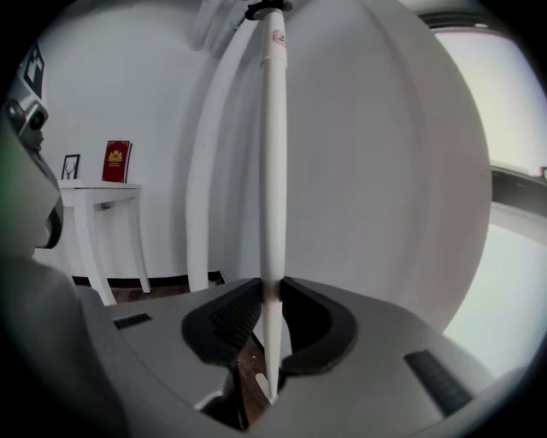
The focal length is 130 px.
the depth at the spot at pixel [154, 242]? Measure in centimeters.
~71.5 centimeters.

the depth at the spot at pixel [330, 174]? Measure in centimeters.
~24.7 centimeters.

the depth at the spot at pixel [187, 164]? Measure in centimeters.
~76.4 centimeters.

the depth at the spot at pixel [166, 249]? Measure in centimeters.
~76.7 centimeters.

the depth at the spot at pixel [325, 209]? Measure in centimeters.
~25.6 centimeters.

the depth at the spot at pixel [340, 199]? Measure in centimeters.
~22.7 centimeters.

